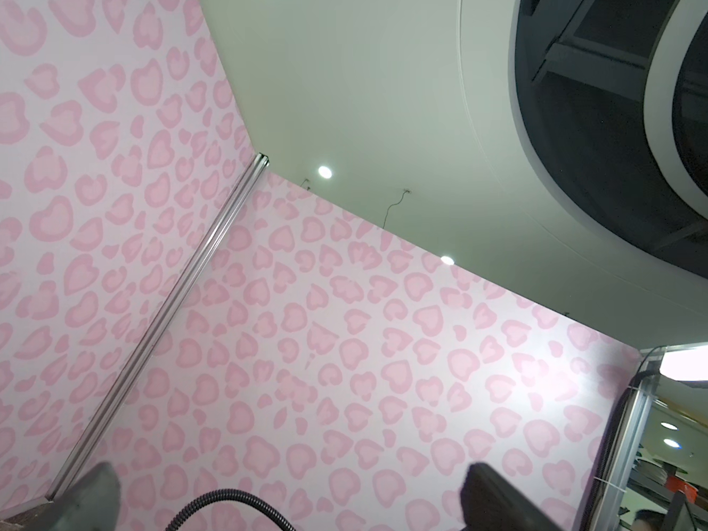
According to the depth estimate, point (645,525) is 31 inches from the camera.
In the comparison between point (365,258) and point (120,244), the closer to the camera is point (120,244).
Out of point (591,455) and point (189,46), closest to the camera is point (189,46).
